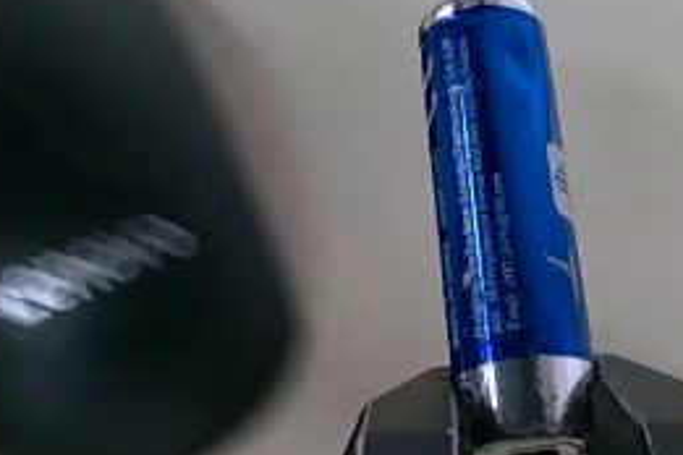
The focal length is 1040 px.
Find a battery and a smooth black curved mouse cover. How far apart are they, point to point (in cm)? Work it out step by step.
Battery: at (516, 320), depth ≈ 9.6 cm
Smooth black curved mouse cover: at (58, 207), depth ≈ 14.4 cm
Difference in the image plane ≈ 6.1 cm
Depth difference = 14.4 - 9.6 = 4.8 cm
Straight-line distance = √(difference in the image plane² + depth difference²) = √(6.1² + 4.8²) = 7.8 cm
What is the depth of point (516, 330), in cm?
9.5
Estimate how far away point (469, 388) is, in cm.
9.6
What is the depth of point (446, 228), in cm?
10.3
